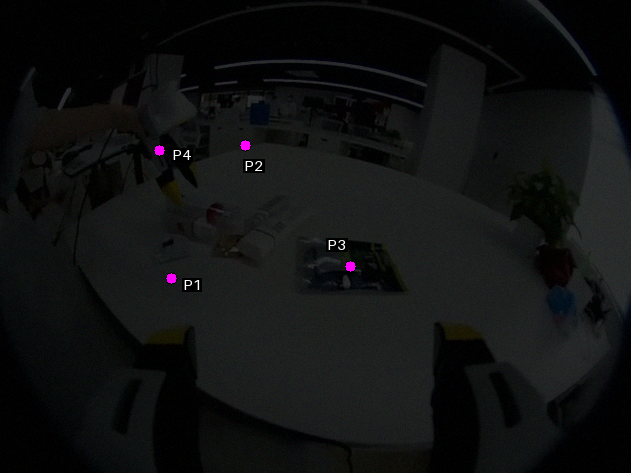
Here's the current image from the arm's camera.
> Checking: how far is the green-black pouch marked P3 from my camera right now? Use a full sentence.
The estimated depth of the green-black pouch marked P3 from the camera is 11.6 inches.
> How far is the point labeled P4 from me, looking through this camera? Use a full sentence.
The point labeled P4 has a depth from the camera of 9.3 inches.
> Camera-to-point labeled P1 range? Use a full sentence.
The camera sees the point labeled P1 at a depth of 8.6 inches.
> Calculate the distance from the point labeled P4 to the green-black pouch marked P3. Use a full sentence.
As the crow flies, the point labeled P4 to the green-black pouch marked P3 is 13.7 inches.
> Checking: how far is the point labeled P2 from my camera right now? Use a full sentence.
The distance between the lens and the point labeled P2 is 99.0 inches.
